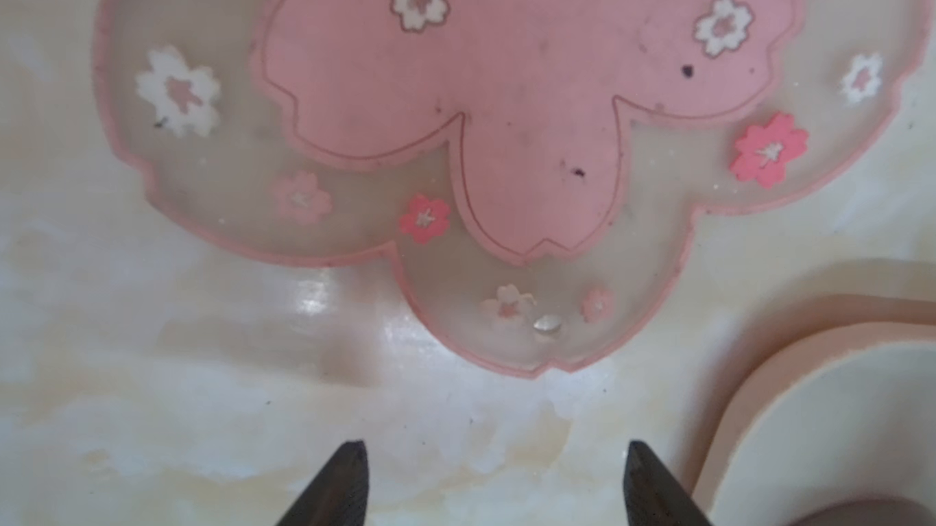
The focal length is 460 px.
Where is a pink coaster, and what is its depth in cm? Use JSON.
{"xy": [570, 21], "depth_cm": 8.6}
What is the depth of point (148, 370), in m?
0.102
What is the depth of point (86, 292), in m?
0.095
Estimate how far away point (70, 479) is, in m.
0.109
